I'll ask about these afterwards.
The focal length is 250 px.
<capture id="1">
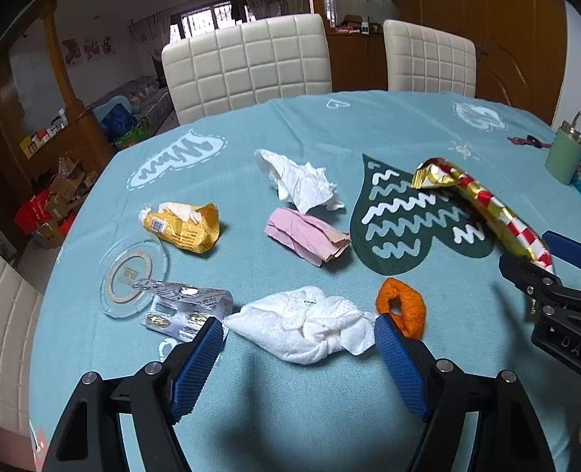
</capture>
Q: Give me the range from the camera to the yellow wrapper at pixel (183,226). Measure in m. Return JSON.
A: {"estimate_m": 0.196}
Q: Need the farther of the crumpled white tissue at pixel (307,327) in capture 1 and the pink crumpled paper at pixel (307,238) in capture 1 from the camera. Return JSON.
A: {"estimate": "pink crumpled paper"}
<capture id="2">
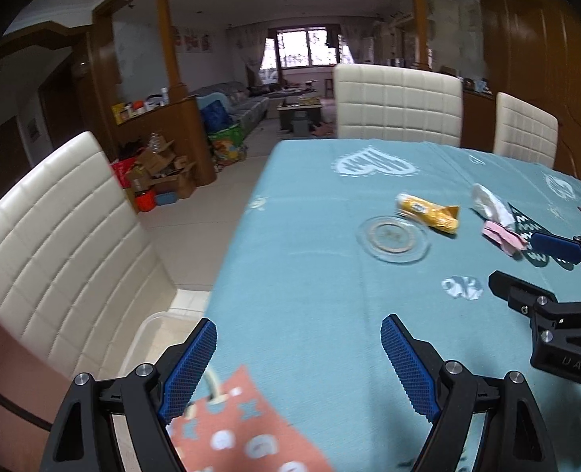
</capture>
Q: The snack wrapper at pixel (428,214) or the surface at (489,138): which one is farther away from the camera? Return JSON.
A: {"estimate": "surface at (489,138)"}
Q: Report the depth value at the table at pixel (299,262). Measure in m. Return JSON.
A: {"estimate_m": 0.258}
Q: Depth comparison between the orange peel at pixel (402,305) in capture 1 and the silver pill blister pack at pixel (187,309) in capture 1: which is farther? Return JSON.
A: {"estimate": "silver pill blister pack"}
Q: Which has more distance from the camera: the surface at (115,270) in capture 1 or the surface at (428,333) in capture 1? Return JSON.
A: {"estimate": "surface at (115,270) in capture 1"}
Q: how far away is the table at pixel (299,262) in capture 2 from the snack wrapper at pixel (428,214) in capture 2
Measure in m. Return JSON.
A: {"estimate_m": 0.172}
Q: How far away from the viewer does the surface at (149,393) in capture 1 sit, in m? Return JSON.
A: {"estimate_m": 0.055}
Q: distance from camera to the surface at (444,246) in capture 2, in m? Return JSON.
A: {"estimate_m": 0.249}
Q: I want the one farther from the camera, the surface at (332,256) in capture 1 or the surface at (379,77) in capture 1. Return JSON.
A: {"estimate": "surface at (379,77) in capture 1"}
